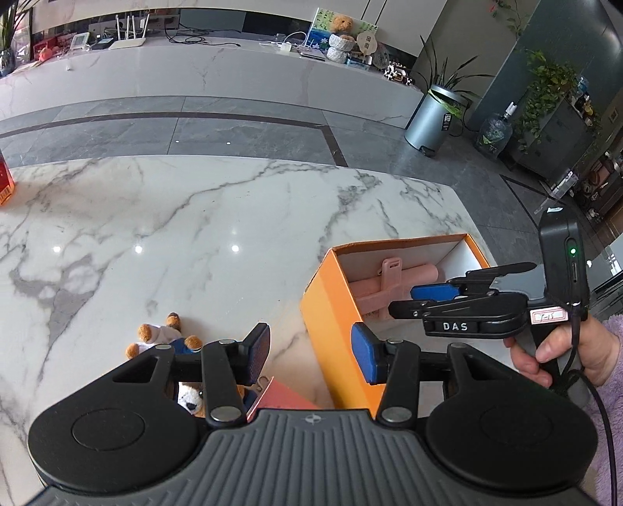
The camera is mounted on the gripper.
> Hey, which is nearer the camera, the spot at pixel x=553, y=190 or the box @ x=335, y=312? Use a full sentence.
Measured from the camera, the closer of the spot at pixel x=553, y=190 and the box @ x=335, y=312 is the box @ x=335, y=312.
